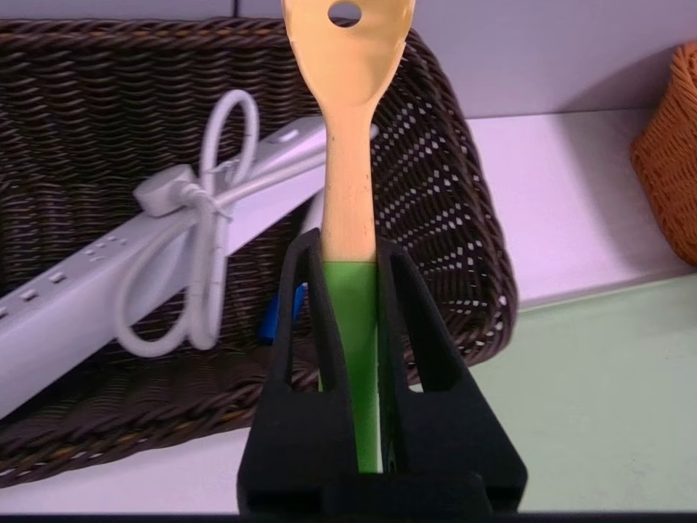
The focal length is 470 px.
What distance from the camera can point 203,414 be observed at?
0.185 m

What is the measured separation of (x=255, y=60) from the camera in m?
0.260

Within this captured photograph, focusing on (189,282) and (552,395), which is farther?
(552,395)

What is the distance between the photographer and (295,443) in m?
0.075

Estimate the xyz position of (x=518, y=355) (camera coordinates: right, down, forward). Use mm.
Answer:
(121, 68, 346)

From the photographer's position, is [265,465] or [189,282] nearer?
[265,465]

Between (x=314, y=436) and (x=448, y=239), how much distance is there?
8.10 inches

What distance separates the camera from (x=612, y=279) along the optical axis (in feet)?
1.295

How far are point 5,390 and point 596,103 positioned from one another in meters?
0.497

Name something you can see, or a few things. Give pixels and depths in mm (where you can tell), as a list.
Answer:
- marker [271,320]
- power strip [85,305]: 201 mm

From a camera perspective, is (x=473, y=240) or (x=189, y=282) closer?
(x=189, y=282)

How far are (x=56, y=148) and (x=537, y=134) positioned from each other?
15.14 inches

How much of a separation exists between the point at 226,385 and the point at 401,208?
0.523ft

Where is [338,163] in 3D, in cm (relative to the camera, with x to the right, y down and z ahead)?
(-0.3, -2.5, 12.1)

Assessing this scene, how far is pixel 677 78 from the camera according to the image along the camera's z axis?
373 mm

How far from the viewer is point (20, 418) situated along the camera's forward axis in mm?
196

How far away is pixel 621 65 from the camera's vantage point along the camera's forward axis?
399mm

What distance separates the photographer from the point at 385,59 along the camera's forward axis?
129mm
